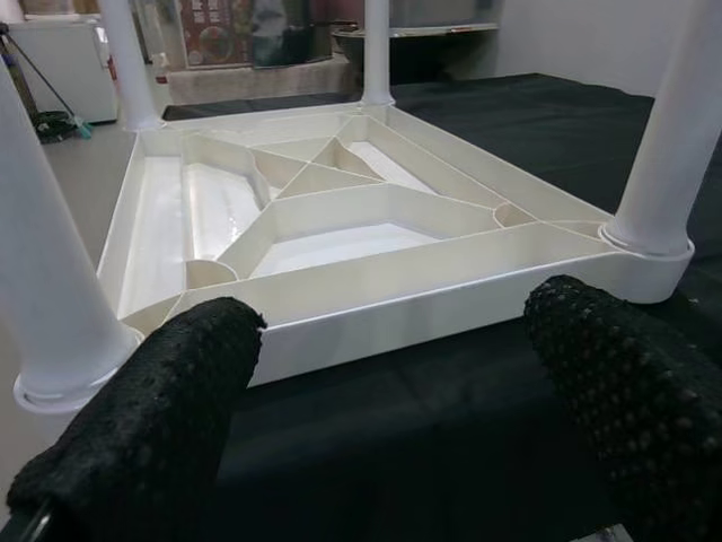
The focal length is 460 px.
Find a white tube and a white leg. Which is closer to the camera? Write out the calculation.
White tube: pixel (648, 225), depth ≈ 28.4 cm
White leg: pixel (141, 115), depth ≈ 59.9 cm
Comparison: 28.4 < 59.9
Answer: white tube
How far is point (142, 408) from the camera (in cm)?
6.1
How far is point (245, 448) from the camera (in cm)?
21.1
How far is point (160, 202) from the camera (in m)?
0.452
